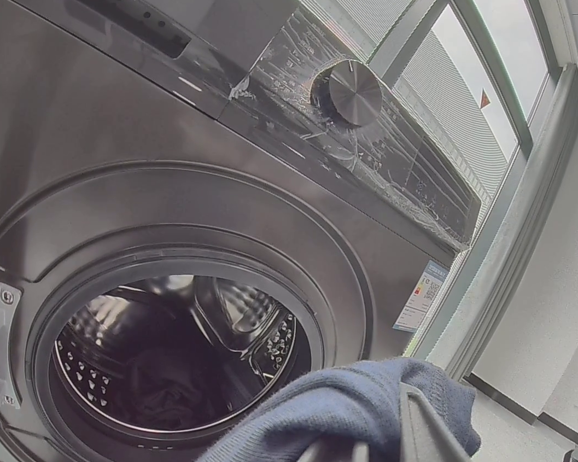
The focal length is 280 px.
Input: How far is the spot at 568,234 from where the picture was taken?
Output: approximately 1589mm
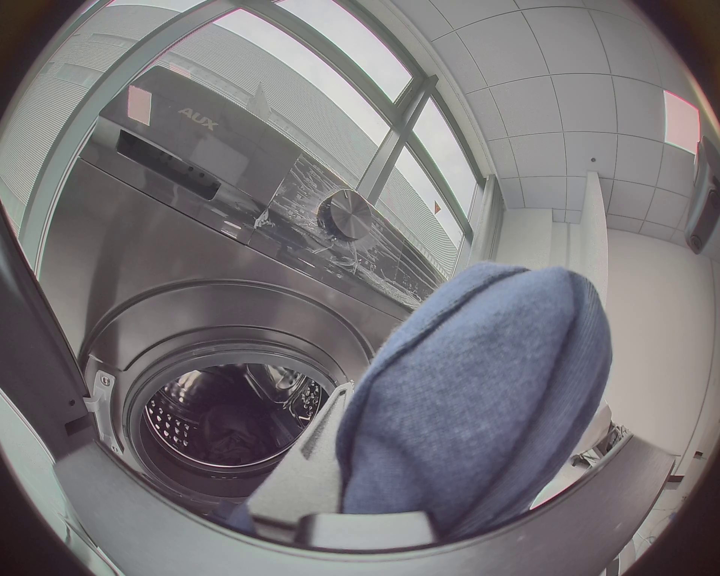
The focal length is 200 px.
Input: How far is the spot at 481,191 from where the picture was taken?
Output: approximately 2085mm
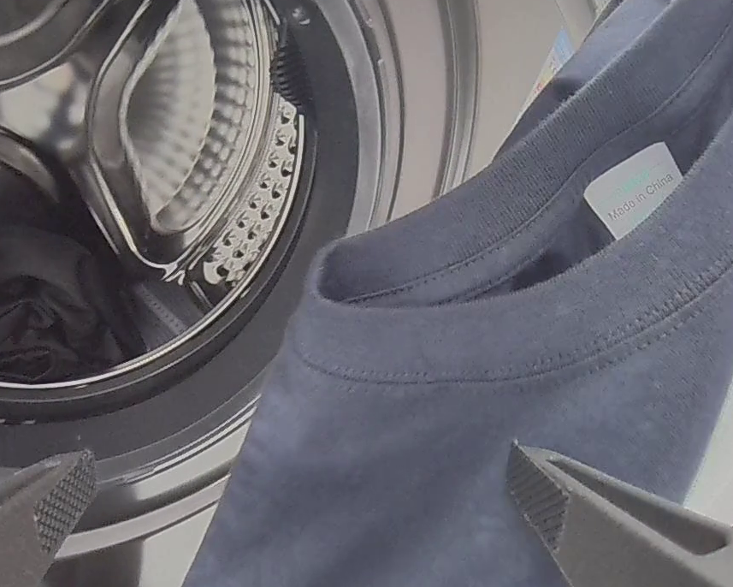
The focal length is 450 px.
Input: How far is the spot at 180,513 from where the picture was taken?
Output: approximately 294mm
